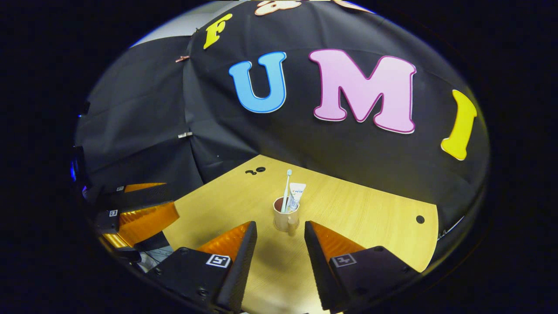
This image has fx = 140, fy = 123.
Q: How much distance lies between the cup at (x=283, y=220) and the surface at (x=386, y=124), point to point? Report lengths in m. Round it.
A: Approximately 0.48 m.
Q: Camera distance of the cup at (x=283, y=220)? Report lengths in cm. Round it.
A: I'd estimate 38 cm.
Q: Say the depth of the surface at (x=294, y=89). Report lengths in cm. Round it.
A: 47 cm, roughly.
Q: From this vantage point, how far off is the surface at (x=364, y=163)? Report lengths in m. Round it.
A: Roughly 0.50 m from the viewpoint.
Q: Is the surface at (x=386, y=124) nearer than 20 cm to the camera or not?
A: no
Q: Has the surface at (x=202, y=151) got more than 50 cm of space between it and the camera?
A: yes
